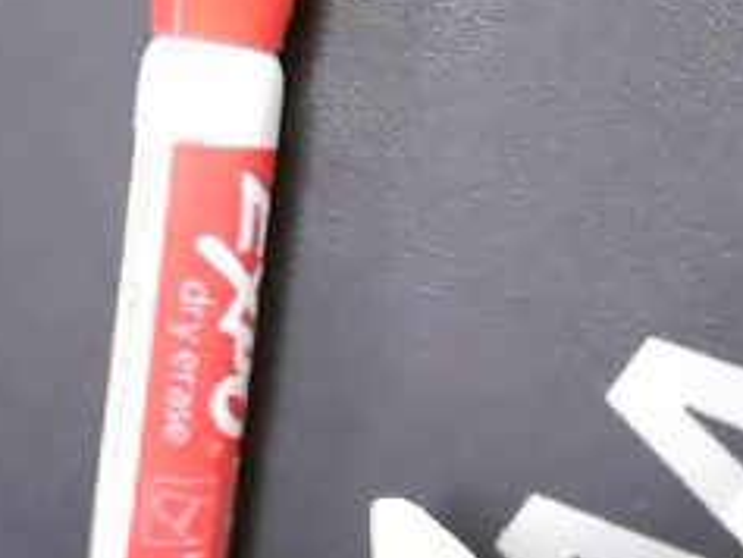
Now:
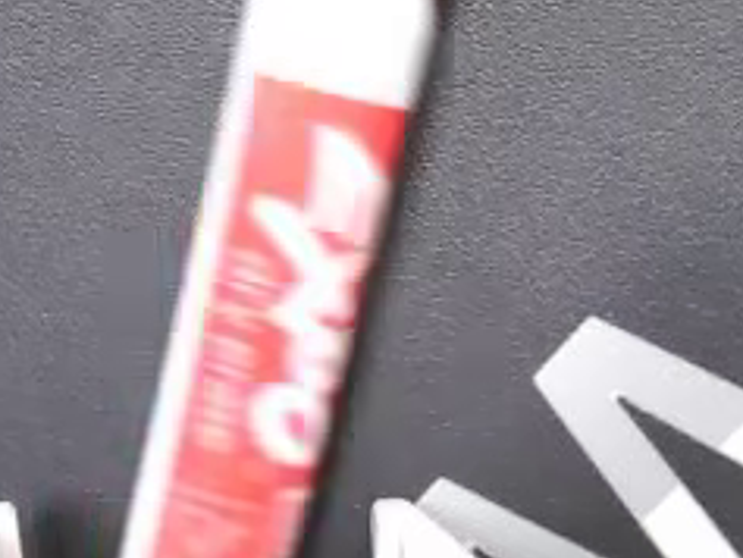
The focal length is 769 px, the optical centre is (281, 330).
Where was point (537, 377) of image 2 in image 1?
[609, 395]
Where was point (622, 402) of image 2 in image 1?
[689, 411]
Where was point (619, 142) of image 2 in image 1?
[654, 183]
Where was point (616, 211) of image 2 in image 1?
[659, 243]
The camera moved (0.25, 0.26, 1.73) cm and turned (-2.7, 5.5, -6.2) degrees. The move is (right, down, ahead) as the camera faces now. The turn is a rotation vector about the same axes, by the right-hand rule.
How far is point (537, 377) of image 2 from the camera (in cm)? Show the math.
In image 1: (609, 395)
Lens distortion: small
With the camera's turn undone = (609, 395) rotated by (2.7, -5.5, 6.2) degrees = (517, 387)
Parallax in x = 517 - 537 = -20 px
Pixels from centre = 517 - 281 = 236 px
Depth = (focal length * move right - pixels from centre * move ahead) / parallax = (769 * 0.25 - 236 * 1.73) / (-20) = (192.25 - 408.28) / (-20) = -216.03 / (-20) = 10.8 cm
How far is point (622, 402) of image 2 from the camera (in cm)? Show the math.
In image 1: (689, 411)
Lens distortion: small
With the camera's turn undone = (689, 411) rotated by (2.7, -5.5, 6.2) degrees = (589, 409)
Parallax in x = 589 - 622 = -33 px
Pixels from centre = 589 - 281 = 308 px
Depth = (focal length * move right - pixels from centre * move ahead) / parallax = (769 * 0.25 - 308 * 1.73) / (-33) = (192.25 - 532.84) / (-33) = -340.59 / (-33) = 10.3 cm
